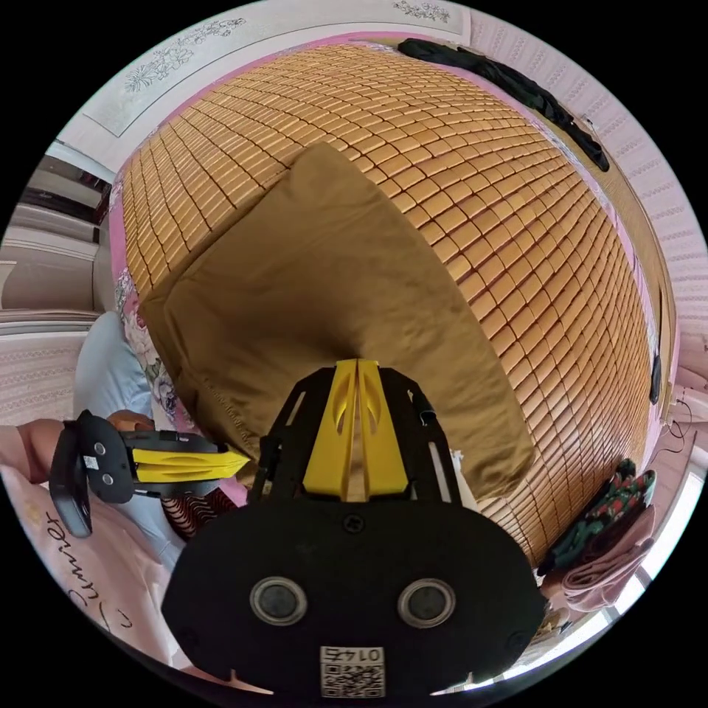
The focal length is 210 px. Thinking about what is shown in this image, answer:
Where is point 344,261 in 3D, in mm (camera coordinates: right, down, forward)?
(-8, -78, 152)

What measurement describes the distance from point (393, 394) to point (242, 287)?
15.6 cm

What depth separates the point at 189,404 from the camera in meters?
0.175

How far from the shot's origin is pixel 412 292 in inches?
6.03

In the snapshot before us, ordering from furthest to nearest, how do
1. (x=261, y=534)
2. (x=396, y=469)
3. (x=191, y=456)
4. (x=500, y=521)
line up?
(x=500, y=521) > (x=191, y=456) > (x=396, y=469) > (x=261, y=534)

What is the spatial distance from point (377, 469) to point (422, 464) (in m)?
0.015

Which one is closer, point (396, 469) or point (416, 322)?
point (396, 469)

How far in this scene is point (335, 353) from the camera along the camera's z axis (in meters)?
0.161

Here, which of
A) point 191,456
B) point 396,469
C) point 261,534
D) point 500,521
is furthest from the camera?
point 500,521

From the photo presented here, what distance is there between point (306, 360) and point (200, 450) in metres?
0.125

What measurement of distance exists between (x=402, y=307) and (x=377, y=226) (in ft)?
0.231

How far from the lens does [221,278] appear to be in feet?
0.522

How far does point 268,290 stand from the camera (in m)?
0.158

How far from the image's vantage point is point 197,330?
16.7 centimetres

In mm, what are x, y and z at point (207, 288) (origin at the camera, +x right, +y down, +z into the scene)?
(-140, -69, 161)

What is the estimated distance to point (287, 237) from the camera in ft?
0.494

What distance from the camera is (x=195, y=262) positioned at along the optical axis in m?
0.159

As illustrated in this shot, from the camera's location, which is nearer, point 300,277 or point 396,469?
point 396,469

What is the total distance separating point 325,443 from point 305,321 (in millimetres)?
111

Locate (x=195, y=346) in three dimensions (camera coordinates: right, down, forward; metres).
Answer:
(-0.156, -0.014, 0.168)

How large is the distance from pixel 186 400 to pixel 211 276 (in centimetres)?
13.1

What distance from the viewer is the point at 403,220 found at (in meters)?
0.147

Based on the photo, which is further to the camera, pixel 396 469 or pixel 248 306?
pixel 248 306
